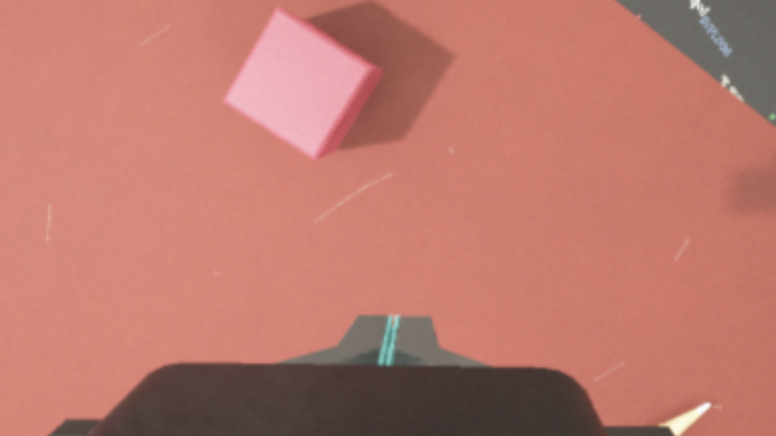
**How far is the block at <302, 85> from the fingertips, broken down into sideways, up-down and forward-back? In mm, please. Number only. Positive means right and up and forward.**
[-43, 59, 112]

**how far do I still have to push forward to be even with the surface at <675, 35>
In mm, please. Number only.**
152

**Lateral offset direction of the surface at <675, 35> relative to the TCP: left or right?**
right

